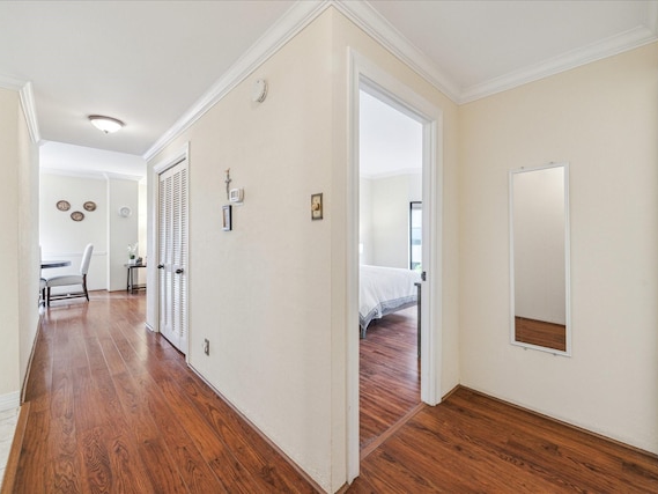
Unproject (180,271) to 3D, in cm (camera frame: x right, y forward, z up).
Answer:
(-152, 321, -25)

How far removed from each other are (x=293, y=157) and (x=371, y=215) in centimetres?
564

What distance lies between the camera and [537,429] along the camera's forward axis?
74.6 inches

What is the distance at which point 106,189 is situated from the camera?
700 centimetres

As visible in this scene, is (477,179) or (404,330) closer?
(477,179)

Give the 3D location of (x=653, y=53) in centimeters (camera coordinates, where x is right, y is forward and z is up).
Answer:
(180, 163, 107)

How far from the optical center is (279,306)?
178cm

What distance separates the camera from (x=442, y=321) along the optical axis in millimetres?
2255

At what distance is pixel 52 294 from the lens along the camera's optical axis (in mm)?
6311

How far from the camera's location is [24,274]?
2.74 metres

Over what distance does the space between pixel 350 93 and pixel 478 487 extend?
2.03 metres

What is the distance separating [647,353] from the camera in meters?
1.66

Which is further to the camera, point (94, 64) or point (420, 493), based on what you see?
point (94, 64)

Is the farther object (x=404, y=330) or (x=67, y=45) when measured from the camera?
(x=404, y=330)

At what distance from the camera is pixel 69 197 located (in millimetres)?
6583

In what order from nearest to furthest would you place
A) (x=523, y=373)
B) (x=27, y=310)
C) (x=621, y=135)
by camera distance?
(x=621, y=135) → (x=523, y=373) → (x=27, y=310)

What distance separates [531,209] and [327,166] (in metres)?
1.58

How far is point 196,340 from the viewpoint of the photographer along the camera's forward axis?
2.84 meters

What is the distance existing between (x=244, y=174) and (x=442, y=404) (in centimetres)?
218

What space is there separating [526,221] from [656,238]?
655mm

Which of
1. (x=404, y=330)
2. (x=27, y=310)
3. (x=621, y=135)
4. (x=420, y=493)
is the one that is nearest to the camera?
(x=420, y=493)

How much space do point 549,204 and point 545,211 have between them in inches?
2.1

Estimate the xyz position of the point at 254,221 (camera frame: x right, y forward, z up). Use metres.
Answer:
(-0.47, 2.00, 0.17)
